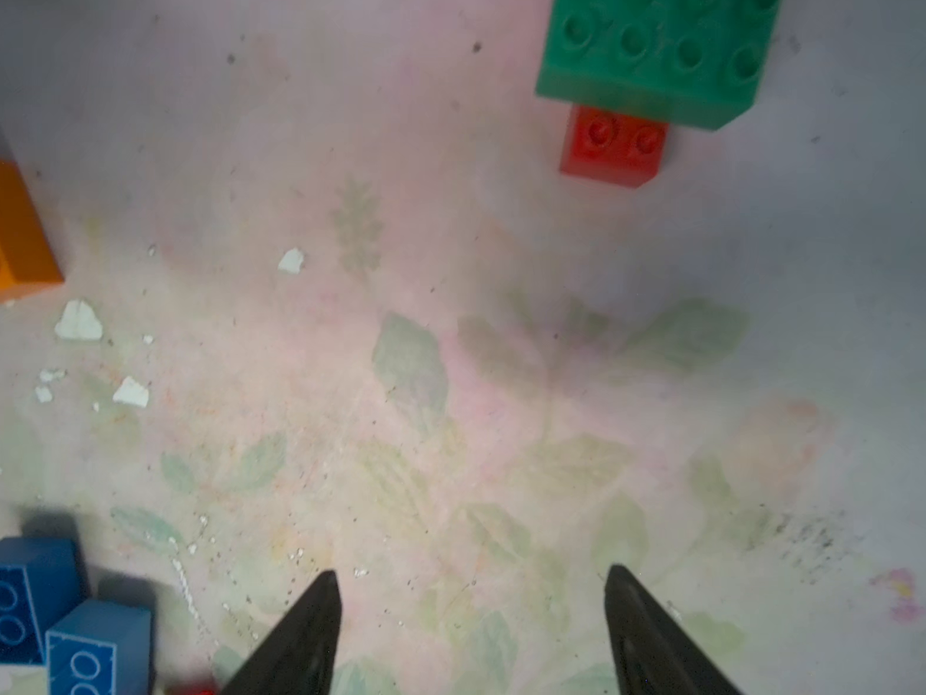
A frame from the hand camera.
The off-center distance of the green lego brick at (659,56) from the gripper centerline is 56 mm right.
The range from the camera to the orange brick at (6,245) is 153 mm.
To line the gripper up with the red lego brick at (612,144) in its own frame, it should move 50 mm right and 88 mm up.
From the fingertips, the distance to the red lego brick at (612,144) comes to 136 mm.
